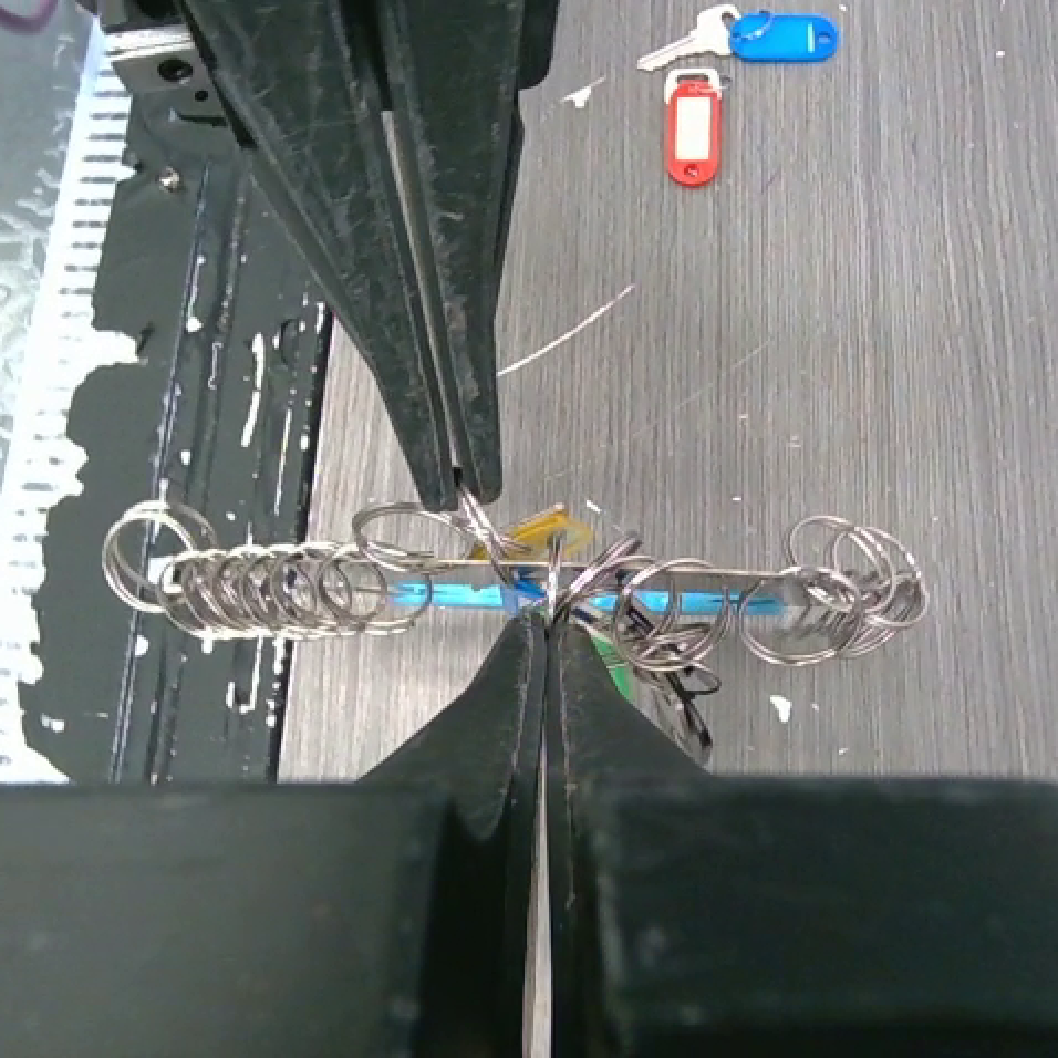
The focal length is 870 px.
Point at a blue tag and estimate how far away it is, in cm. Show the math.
Pixel: (760, 38)
Opposite edges: (731, 36), (837, 36)
Apparent span = 837 - 731 = 106 px
Real span ≈ 4.8 cm
Depth = focal length * real span / apparent span = 870 * 4.8 / 106 = 39.4 cm
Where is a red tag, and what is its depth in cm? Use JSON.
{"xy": [691, 156], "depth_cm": 37.5}
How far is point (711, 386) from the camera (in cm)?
35.8
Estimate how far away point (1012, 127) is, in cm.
37.8
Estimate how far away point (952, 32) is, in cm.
38.9
